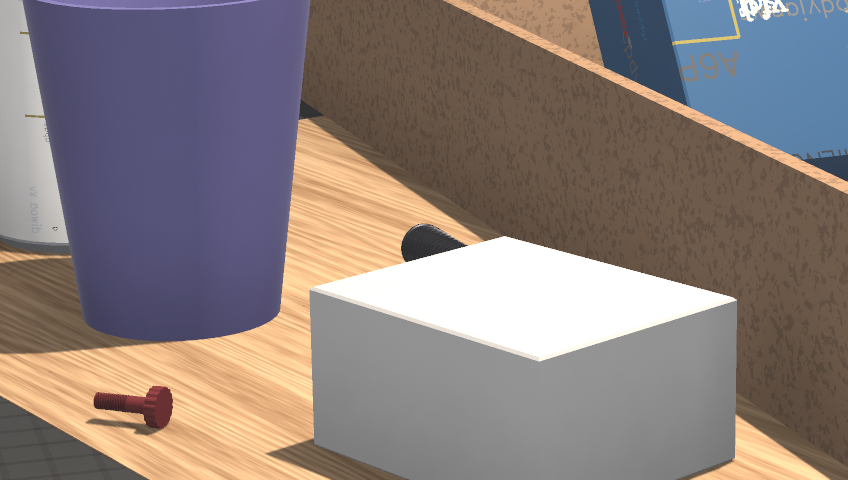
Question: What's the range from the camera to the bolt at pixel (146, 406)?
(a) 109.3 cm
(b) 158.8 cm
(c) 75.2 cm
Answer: (c)

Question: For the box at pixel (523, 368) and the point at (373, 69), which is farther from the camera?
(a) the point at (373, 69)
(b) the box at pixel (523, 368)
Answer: (a)

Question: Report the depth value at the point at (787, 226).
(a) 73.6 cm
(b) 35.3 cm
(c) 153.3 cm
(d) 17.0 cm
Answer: (a)

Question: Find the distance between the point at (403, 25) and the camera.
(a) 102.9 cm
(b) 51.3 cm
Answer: (a)

